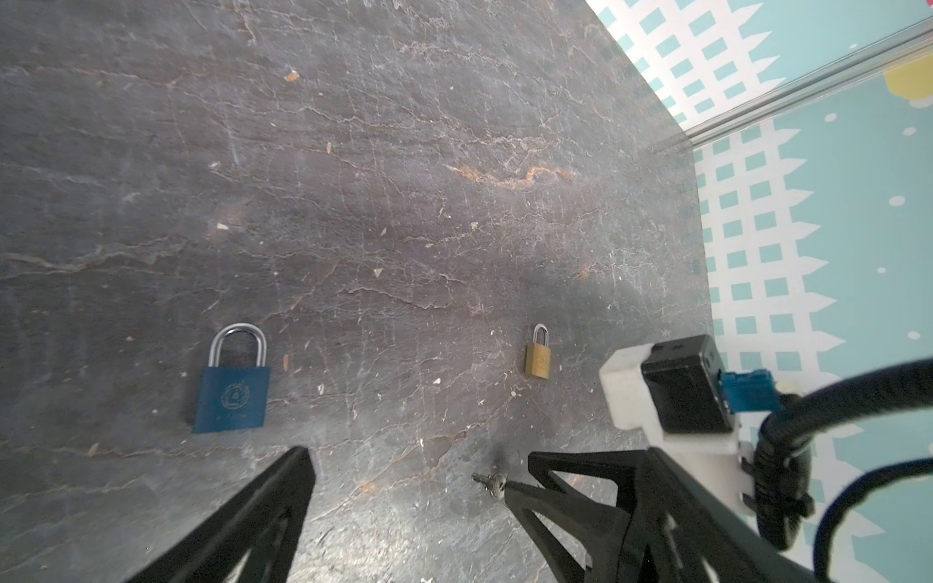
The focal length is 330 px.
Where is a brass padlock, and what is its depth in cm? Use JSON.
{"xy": [539, 353], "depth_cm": 26.5}
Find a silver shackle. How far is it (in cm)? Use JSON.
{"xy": [241, 326], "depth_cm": 15.0}
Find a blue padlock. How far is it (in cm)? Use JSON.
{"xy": [234, 389], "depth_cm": 13.9}
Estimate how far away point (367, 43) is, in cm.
21.7
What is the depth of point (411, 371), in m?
0.202
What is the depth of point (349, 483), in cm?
17.0
